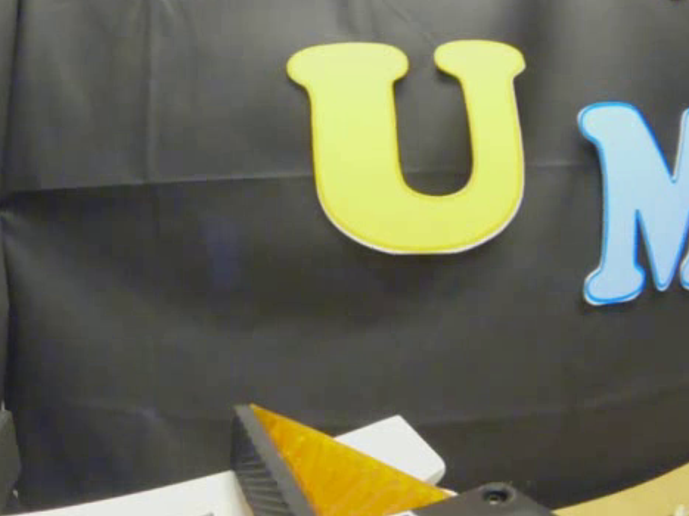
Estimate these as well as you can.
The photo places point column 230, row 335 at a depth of 69.1 centimetres.
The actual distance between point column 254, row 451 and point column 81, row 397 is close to 75.5 centimetres.
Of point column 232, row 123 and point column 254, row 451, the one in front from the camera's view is point column 254, row 451.
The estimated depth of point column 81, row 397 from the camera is 71.3 centimetres.
